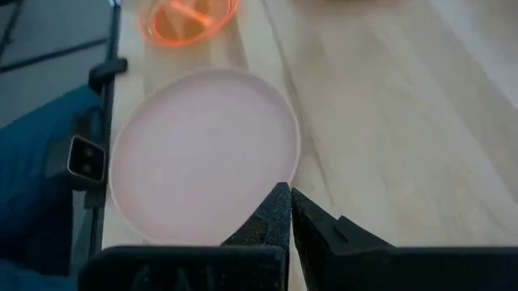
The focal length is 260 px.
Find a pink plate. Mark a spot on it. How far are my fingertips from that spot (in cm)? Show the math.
Where the fingertips would meet: pixel (285, 192), depth ~ 10.9 cm
Pink plate: pixel (207, 145), depth ~ 28.1 cm
Forward = object depth - fingertip depth = 28.1 - 10.9 = 17.2 cm
Right of the fingertips ~ -6.6 cm
Down from the fingertips ~ -2.0 cm
Straight-line distance = sqrt(forward**2 + right**2 + down**2) = sqrt(17.2**2 + (-6.6)**2 + (-2.0)**2) = 18.5 cm
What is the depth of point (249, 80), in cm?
28.6
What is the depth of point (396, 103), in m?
0.265
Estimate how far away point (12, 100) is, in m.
1.673
